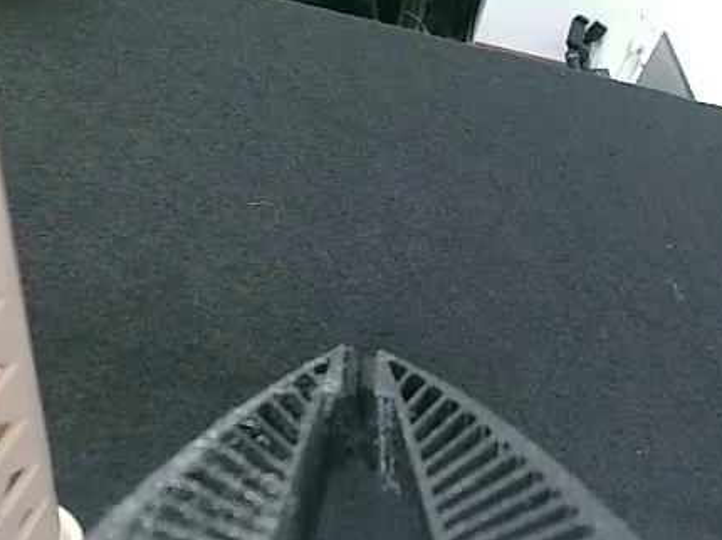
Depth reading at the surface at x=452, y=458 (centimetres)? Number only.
10.9

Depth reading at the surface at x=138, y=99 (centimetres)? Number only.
36.2

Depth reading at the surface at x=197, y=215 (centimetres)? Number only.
32.2

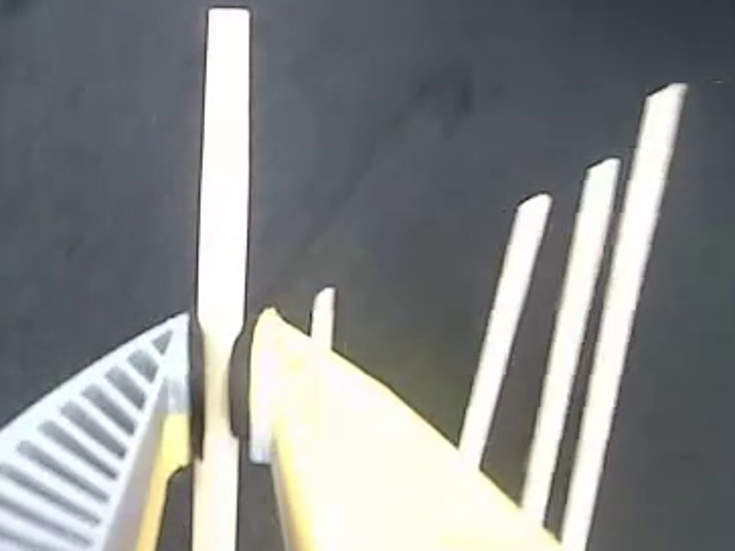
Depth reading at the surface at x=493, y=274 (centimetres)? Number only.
27.4

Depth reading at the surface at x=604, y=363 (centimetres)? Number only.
28.7

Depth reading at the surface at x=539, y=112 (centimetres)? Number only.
27.6

